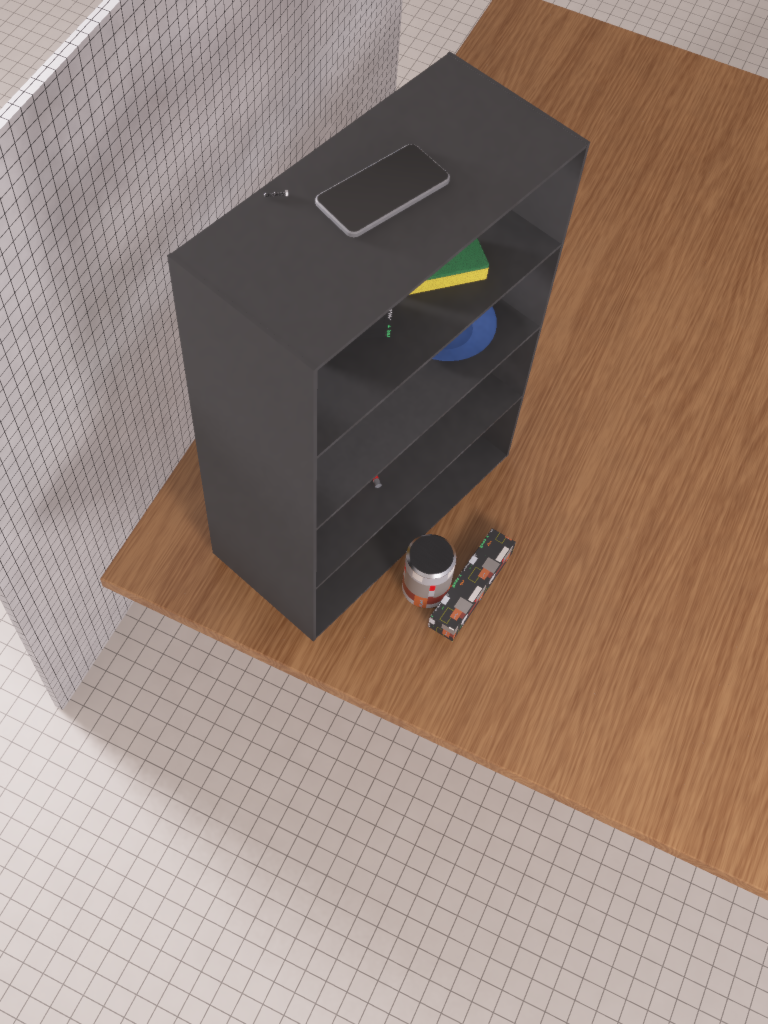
width across the can at (x=428, y=570)	7 centimeters
gripper opening for the box at (x=471, y=584)	5 centimeters
the can at (x=428, y=570) distance from lens	176 centimeters
true length of the box at (x=471, y=584)	19 centimeters
the phone z distance from camera	135 centimeters
point-to-point distance the phone at (x=382, y=190)–the can at (x=428, y=570)	61 centimeters
